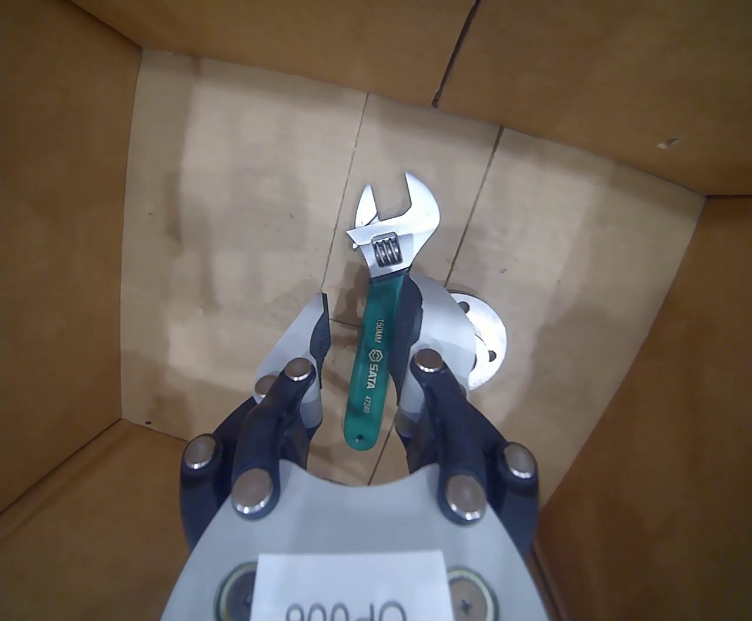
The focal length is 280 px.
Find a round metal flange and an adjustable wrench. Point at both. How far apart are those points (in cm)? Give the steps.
Round metal flange: at (487, 342), depth ≈ 14.2 cm
Adjustable wrench: at (376, 330), depth ≈ 13.7 cm
Gap across the image ≈ 5.8 cm
Depth gap = 14.2 − 13.7 = 0.5 cm
Total distance = √(gap across the image² + depth gap²) = √(5.8² + 0.5²) = 5.8 cm
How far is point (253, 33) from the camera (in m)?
0.10
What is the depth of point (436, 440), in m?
0.07
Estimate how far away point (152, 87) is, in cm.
13.1
